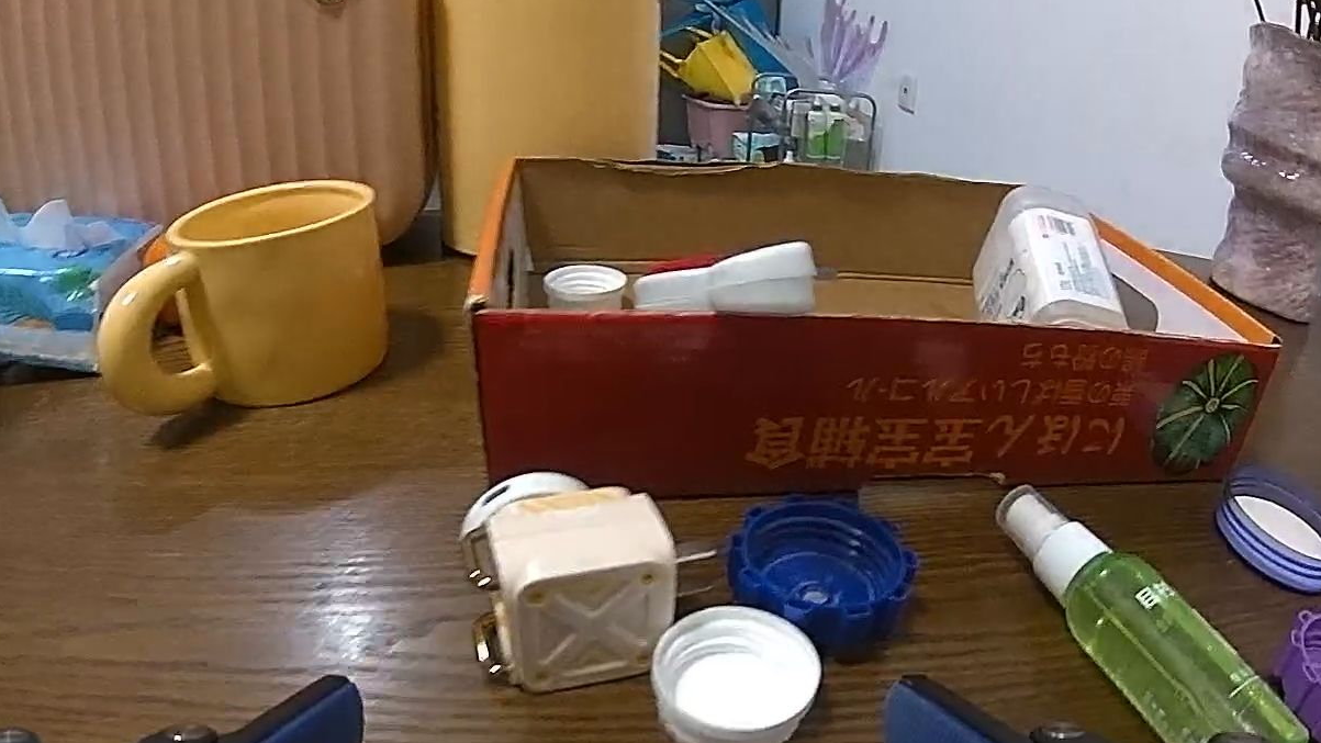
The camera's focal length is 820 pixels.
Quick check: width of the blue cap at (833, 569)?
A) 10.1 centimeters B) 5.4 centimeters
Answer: B
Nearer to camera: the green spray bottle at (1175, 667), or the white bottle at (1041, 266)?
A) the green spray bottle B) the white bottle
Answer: A
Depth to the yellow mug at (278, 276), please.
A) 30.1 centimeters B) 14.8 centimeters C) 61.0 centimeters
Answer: A
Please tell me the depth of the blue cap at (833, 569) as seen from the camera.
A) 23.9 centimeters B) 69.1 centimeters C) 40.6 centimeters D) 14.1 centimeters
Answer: A
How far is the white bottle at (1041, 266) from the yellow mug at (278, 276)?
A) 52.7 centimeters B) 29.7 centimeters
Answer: B
